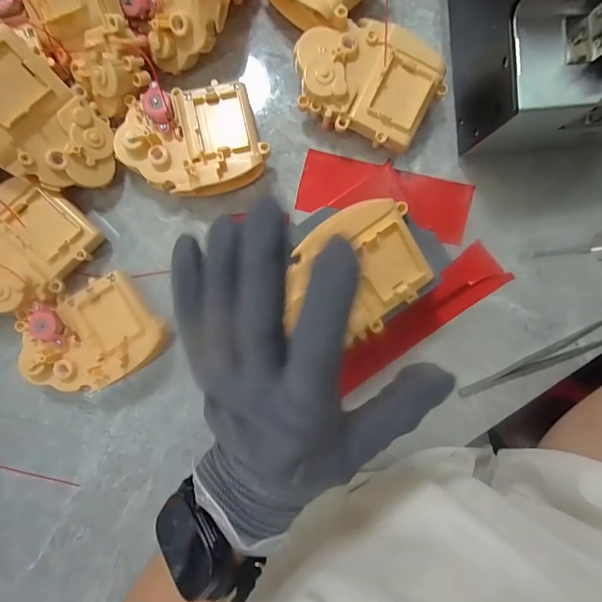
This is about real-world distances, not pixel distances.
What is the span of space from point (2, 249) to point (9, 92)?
3.96 inches

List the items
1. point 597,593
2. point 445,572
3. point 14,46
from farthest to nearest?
1. point 14,46
2. point 445,572
3. point 597,593

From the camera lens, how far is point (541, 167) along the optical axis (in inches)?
12.02

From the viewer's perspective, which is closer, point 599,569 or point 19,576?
point 599,569

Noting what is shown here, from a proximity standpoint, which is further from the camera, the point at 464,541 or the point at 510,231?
the point at 510,231

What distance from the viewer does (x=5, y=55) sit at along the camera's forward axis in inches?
9.29

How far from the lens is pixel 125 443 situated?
0.308 m

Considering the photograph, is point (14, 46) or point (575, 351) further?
point (575, 351)

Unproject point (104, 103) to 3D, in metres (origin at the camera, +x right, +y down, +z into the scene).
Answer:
(-0.138, -0.139, 0.272)

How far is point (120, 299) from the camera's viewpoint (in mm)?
273

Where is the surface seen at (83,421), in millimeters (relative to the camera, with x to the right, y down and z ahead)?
(-173, 96, 307)

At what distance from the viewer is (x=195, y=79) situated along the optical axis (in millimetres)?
292

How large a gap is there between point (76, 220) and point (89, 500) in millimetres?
220

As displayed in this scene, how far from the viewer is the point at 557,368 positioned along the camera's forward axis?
0.311 m

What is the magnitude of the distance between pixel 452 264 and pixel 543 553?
18.6 cm

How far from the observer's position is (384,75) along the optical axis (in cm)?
26.2

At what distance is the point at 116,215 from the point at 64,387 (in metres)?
0.133

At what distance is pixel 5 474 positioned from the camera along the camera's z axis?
0.313 meters

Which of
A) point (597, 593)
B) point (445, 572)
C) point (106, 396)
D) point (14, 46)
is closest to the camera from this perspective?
point (597, 593)

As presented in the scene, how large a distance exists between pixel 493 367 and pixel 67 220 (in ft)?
1.115

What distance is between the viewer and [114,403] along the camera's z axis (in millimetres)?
304

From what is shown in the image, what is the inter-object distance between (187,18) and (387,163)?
6.58 inches

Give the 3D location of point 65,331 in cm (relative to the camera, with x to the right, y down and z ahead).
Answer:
(-16.5, 2.1, 27.1)
